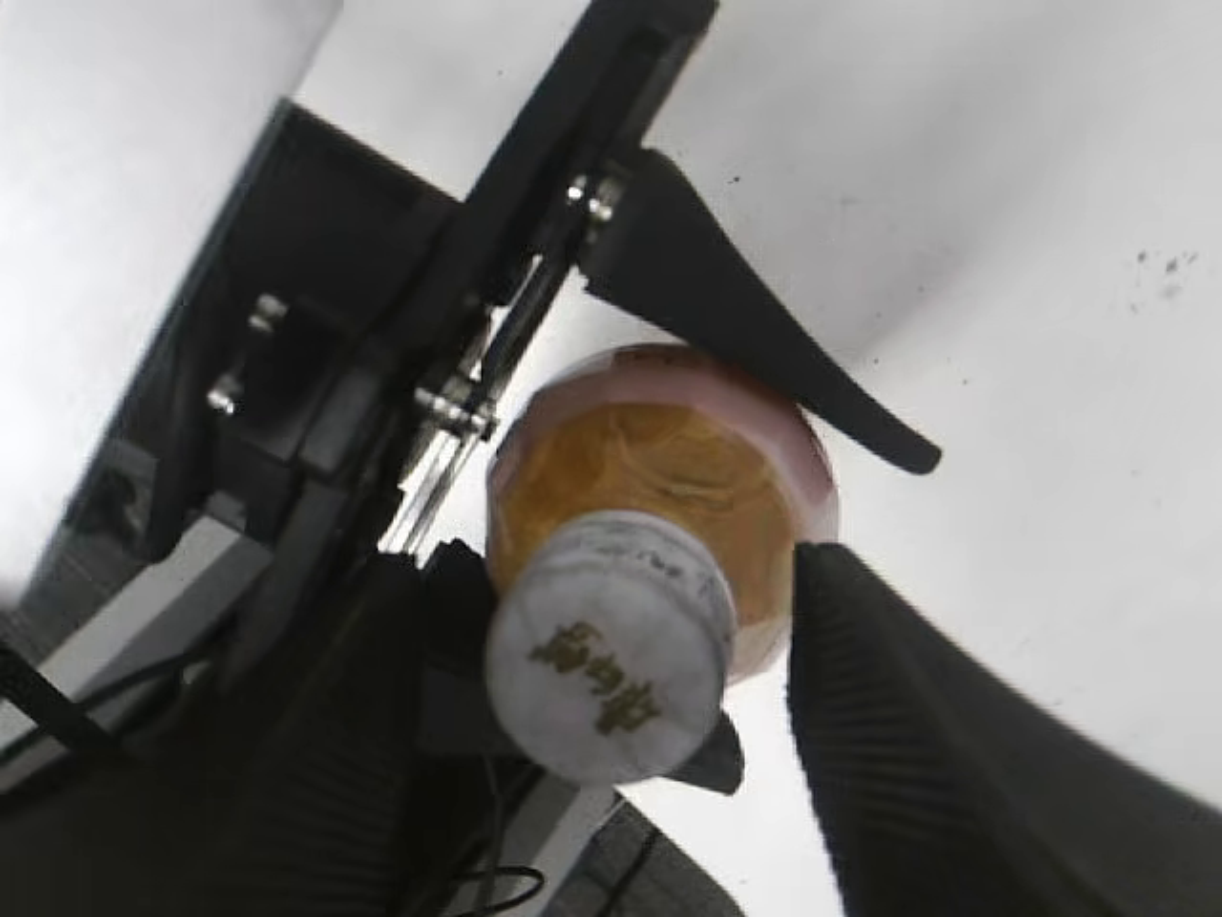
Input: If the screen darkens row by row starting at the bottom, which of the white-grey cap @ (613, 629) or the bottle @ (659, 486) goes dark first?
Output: The white-grey cap.
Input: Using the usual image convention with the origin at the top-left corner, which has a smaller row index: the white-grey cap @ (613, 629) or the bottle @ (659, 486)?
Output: The bottle.
